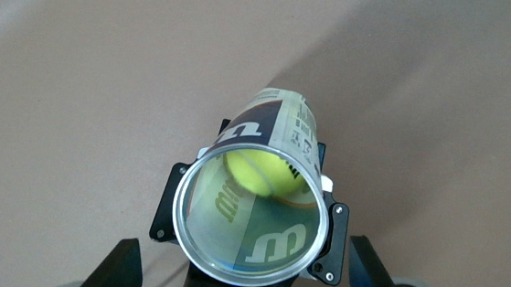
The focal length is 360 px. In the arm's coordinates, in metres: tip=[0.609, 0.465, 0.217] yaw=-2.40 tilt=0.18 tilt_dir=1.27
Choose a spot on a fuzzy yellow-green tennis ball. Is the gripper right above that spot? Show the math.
Fuzzy yellow-green tennis ball: pixel (258, 170)
Spot straight below the gripper: (268, 183)
Error right in the image ≈ -0.007 m
Error up in the image ≈ 0.009 m
Image right, in the arm's axes = (cos(yaw), sin(yaw)) = (cos(-2.40), sin(-2.40)) = (-0.737, -0.675)
Image up, in the arm's axes = (-sin(yaw), cos(yaw)) = (0.675, -0.737)
Move = error right × image right + error up × image up = -0.007 × (-0.737, -0.675) + 0.009 × (0.675, -0.737) = (0.011, -0.002) m
New position = tip + move = (0.609, 0.465) + (0.011, -0.002) = (0.620, 0.463) m
Distance to move = √(0.011² + (-0.002)²) = 0.011 m
Lined up (within 0.02 m)? 0.011 < 0.02, so yes
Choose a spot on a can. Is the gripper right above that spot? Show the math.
Can: pixel (247, 239)
Spot straight below the gripper: (268, 183)
Error right in the image ≈ -0.009 m
Error up in the image ≈ -0.023 m
Image right, in the arm's axes = (cos(yaw), sin(yaw)) = (cos(-2.40), sin(-2.40)) = (-0.737, -0.675)
Image up, in the arm's axes = (-sin(yaw), cos(yaw)) = (0.675, -0.737)
Move = error right × image right + error up × image up = -0.009 × (-0.737, -0.675) + (-0.023) × (0.675, -0.737) = (-0.009, 0.023) m
New position = tip + move = (0.609, 0.465) + (-0.009, 0.023) = (0.600, 0.488) m
Distance to move = √((-0.009)² + 0.023²) = 0.025 m
Lined up (within 0.02 m)? 0.025 ≥ 0.02, so no
